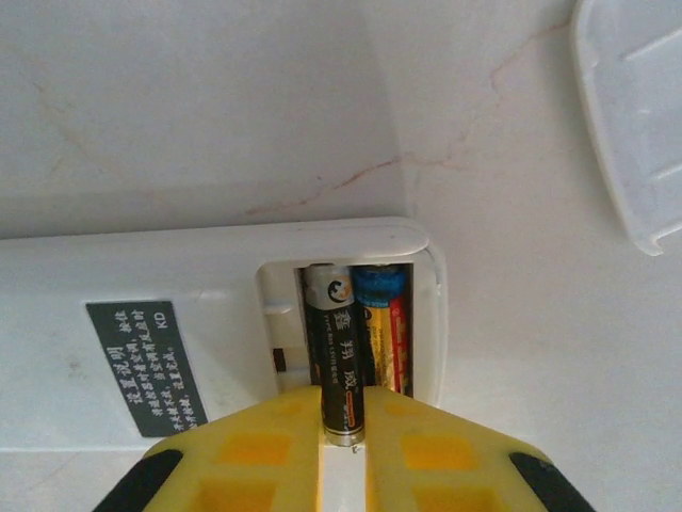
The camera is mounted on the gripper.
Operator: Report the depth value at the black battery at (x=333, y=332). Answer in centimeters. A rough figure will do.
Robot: About 8 centimeters.
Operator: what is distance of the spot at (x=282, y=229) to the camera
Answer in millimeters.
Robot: About 82 millimeters.
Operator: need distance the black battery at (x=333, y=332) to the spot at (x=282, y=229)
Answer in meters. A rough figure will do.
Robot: About 0.02 meters.
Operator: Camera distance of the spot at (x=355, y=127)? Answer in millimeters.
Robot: About 79 millimeters.
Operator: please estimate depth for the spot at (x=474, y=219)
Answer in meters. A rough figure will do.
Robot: About 0.09 meters.
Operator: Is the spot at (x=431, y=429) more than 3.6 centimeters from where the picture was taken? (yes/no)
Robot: Yes.
